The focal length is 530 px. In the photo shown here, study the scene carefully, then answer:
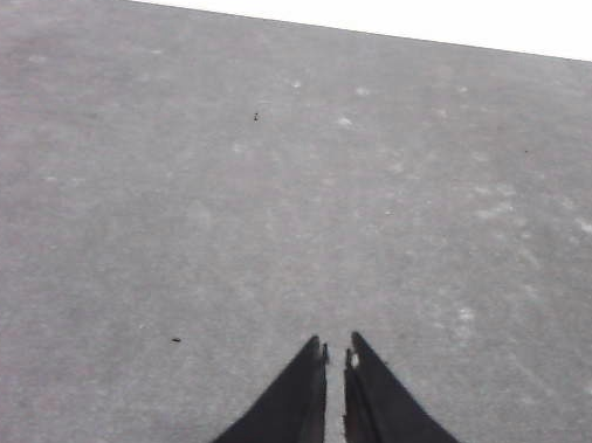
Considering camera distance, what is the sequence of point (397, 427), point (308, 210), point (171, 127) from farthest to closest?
point (171, 127)
point (308, 210)
point (397, 427)

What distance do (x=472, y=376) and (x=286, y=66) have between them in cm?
41.0

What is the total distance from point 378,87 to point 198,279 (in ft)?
1.109

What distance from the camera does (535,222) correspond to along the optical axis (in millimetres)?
373

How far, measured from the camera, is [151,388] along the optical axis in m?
0.239

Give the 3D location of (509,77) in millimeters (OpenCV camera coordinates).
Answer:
(252, -170, 616)

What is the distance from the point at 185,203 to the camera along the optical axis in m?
0.354

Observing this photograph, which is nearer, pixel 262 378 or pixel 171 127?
pixel 262 378

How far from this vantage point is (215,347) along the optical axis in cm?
26.0

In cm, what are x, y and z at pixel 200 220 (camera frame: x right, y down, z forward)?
(-6.0, -0.1, 34.1)

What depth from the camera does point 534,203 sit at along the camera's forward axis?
15.51 inches

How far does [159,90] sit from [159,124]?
65mm

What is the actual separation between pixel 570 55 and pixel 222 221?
0.576m

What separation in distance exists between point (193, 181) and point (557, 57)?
0.567 metres

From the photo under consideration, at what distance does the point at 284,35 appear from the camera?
658 mm

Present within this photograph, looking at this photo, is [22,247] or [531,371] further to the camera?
[22,247]

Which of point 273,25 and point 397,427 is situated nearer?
point 397,427

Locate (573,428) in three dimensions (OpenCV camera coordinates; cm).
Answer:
(12.8, 9.6, 23.7)

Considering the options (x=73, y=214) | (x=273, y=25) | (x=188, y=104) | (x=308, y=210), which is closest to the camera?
(x=73, y=214)

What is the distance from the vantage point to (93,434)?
220mm

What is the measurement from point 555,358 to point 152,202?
255mm

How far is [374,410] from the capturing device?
8.9cm

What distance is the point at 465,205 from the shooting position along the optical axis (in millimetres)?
384
